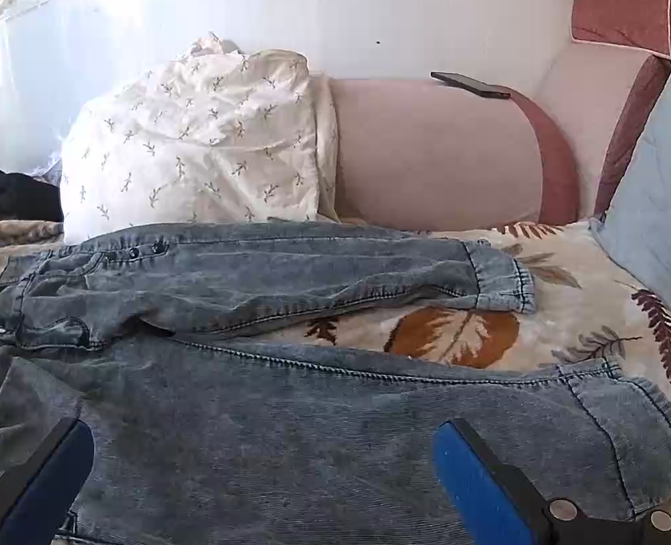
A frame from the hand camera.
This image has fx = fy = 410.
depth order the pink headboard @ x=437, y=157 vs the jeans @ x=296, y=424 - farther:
The pink headboard.
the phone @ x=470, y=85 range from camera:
675 millimeters.
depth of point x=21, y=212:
510 millimeters.
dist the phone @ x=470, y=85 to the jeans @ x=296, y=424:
669 millimeters.
